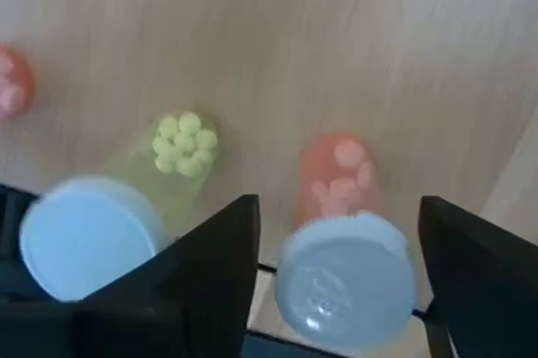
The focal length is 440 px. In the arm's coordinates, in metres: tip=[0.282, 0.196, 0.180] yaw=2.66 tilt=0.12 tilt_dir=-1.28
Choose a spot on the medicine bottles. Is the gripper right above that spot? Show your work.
Medicine bottles: at (337, 243)
Going straight down, the gripper lands at: (341, 214)
Gap right in the image ≈ -0.001 m
Gap up in the image ≈ 0.008 m, ignoring height (the point only appears below the landing spot because of the viewpoint)
Image right, in the arm's axes = (cos(yaw), sin(yaw)) = (cos(2.66), sin(2.66)) = (-0.886, 0.463)
Image up, in the arm's axes = (-sin(yaw), cos(yaw)) = (-0.463, -0.886)
Move = gap right · image right + gap up · image up = -0.001 · (-0.886, 0.463) + 0.008 · (-0.463, -0.886) = (-0.003, -0.008) m
Target = tip + move = (0.282, 0.196) + (-0.003, -0.008) = (0.279, 0.188) m
Distance to move = √((-0.003)² + (-0.008)²) = 0.009 m
Lined up (within 0.02 m)? 0.009 < 0.02, so yes
